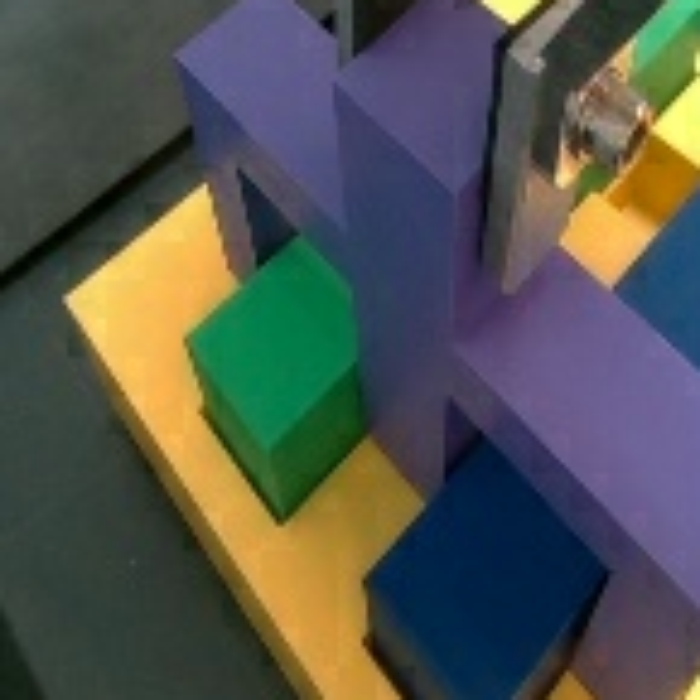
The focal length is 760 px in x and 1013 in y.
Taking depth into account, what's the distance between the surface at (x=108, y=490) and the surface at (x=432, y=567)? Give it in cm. 15.9 cm
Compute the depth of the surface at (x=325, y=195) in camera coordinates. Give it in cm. 16.9 cm
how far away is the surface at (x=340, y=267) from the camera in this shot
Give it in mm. 176 mm
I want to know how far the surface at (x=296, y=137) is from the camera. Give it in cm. 17.7 cm
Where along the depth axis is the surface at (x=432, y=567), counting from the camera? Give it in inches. 6.4 in
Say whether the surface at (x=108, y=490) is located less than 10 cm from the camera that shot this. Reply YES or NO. NO
